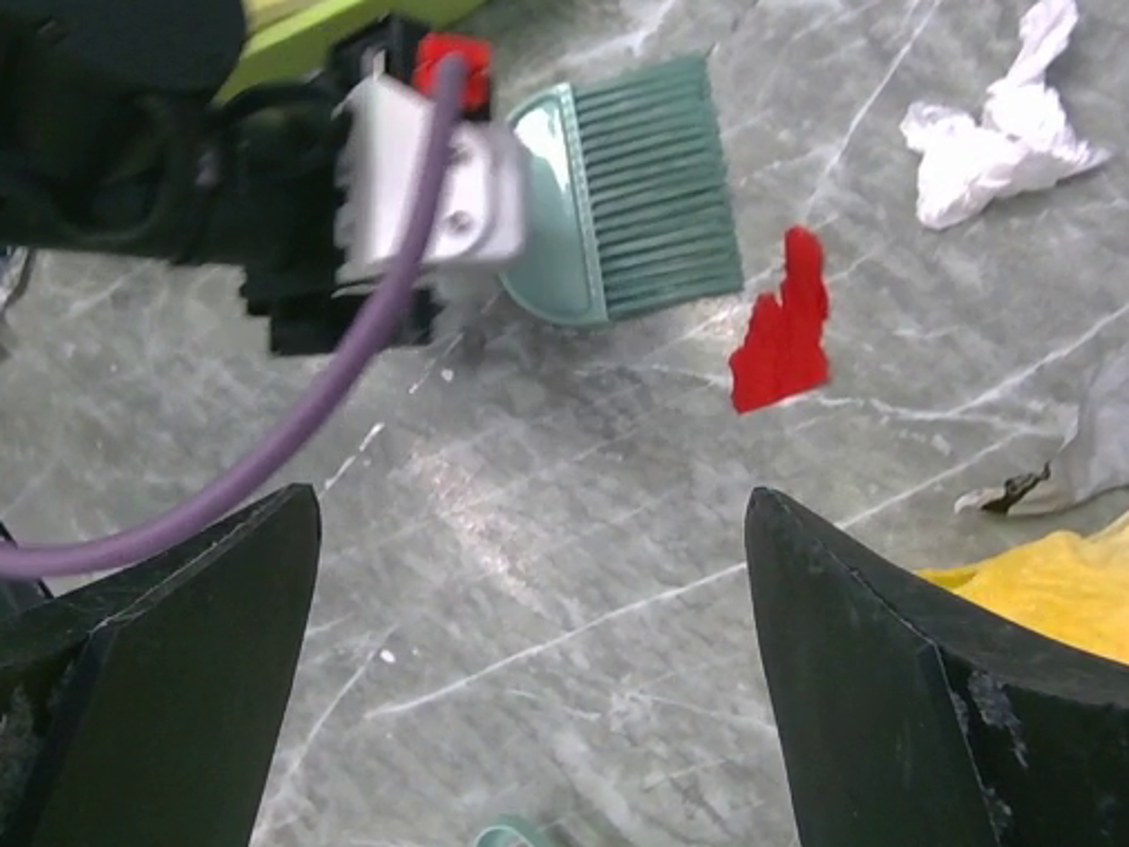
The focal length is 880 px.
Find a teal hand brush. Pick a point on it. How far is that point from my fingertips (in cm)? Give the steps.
Where the fingertips would meet: at (528, 511), depth ≈ 14.9 cm
Teal hand brush: at (629, 204), depth ≈ 41.8 cm
Forward = object depth − fingertip depth = 41.8 − 14.9 = 26.9 cm
Right of the fingertips ≈ 3.8 cm
Down from the fingertips ≈ -11.2 cm
Distance = √(forward² + right² + down²) = √(26.9² + 3.8² + (-11.2)²) = 29.4 cm
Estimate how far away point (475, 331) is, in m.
0.438
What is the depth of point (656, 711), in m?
0.395
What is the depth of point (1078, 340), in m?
0.361
